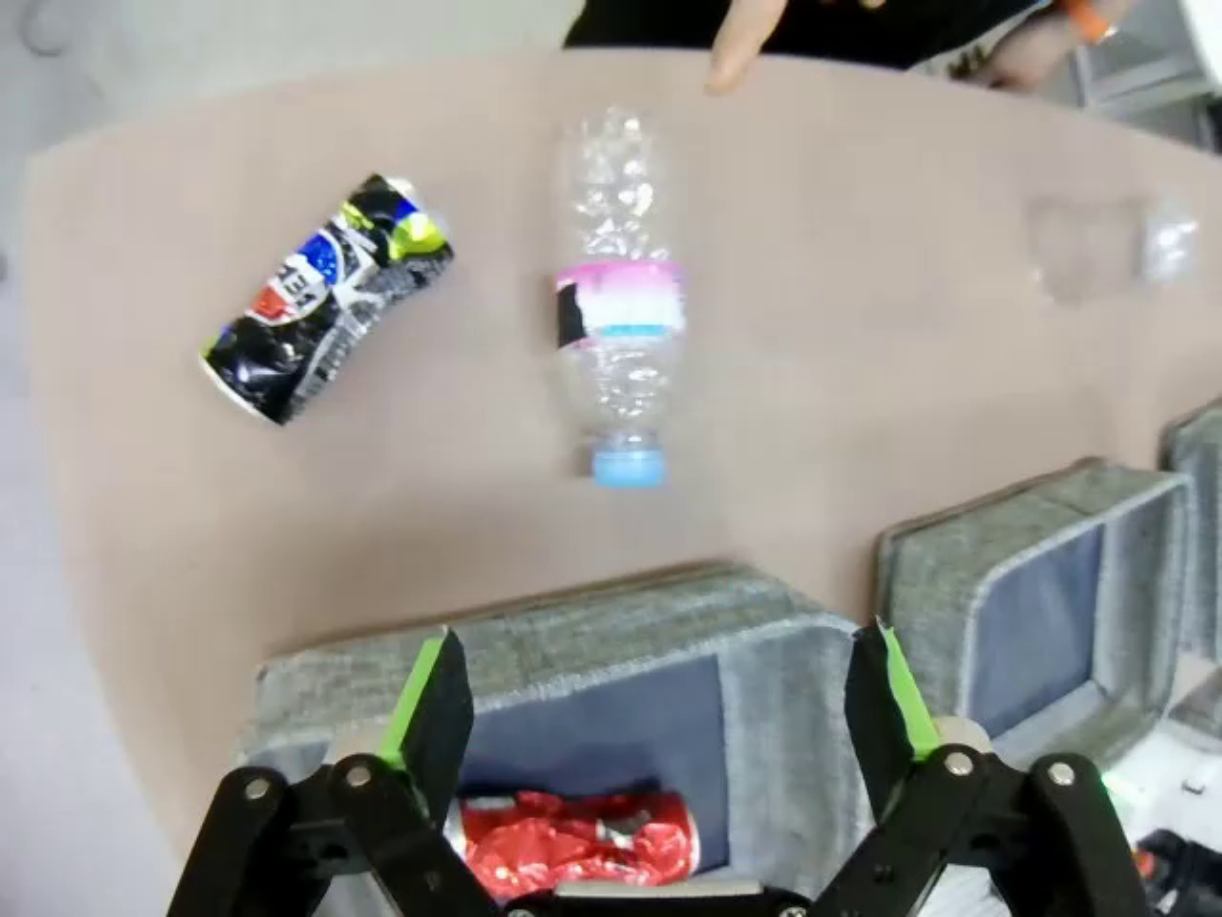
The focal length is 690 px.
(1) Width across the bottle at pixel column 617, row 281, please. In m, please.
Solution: about 0.052 metres
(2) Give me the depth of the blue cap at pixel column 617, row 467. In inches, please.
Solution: about 12.0 inches
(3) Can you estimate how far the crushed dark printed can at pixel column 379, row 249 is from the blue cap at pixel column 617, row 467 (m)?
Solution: about 0.138 metres
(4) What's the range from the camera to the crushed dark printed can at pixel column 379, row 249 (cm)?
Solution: about 25.9 centimetres
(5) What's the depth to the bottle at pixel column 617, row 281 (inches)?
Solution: about 11.1 inches
